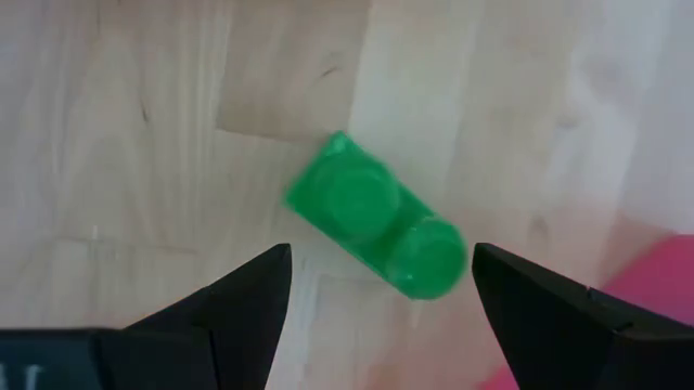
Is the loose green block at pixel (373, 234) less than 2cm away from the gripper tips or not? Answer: yes
